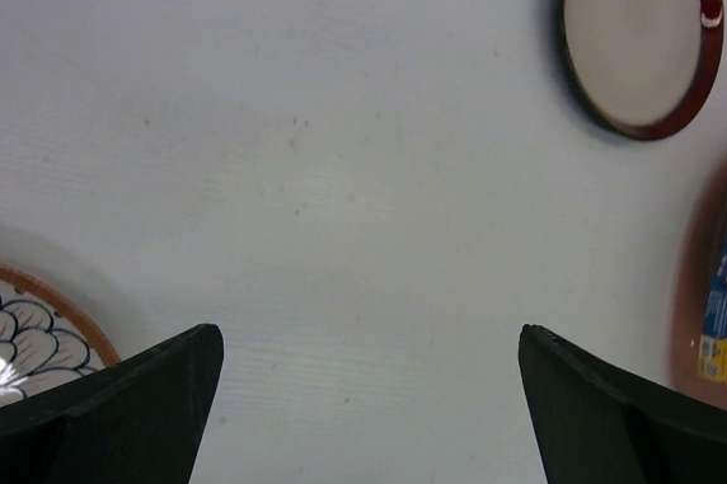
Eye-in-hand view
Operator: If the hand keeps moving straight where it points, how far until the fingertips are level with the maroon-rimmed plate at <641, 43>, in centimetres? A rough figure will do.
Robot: 36 centimetres
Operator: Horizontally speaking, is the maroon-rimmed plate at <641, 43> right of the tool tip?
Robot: yes
